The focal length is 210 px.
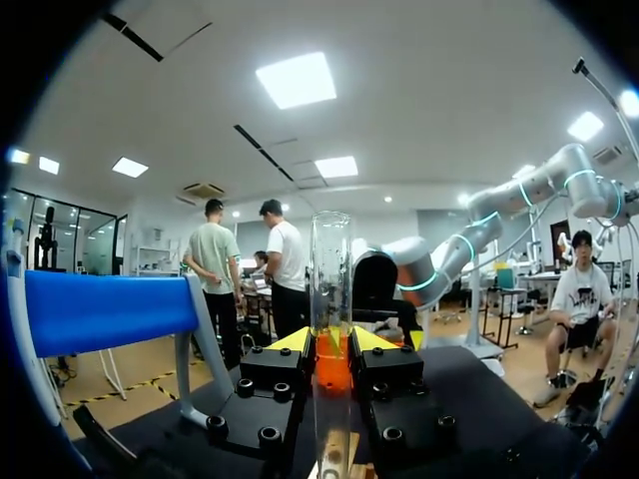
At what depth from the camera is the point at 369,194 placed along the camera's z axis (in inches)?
164.63

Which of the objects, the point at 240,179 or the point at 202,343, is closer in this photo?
the point at 202,343

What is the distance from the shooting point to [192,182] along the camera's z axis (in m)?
3.116

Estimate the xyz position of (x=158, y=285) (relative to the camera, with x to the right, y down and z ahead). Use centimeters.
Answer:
(-19.5, 4.1, 18.0)

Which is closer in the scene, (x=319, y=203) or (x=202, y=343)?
(x=202, y=343)

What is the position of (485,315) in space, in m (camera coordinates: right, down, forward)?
(2.160, 0.915, 2.260)

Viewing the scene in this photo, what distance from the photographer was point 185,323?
0.201 meters

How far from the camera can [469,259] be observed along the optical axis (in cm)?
51.5

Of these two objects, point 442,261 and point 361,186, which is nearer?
point 442,261

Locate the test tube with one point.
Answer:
(329, 289)

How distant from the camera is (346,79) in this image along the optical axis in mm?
1431

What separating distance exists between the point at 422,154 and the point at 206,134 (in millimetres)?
2960

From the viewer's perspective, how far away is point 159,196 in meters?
3.352

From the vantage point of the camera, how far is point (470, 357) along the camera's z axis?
0.470 m

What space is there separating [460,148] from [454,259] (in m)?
2.850

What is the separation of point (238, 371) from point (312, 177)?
3.476m

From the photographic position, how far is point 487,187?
3454mm

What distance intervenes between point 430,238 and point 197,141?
537.0 centimetres
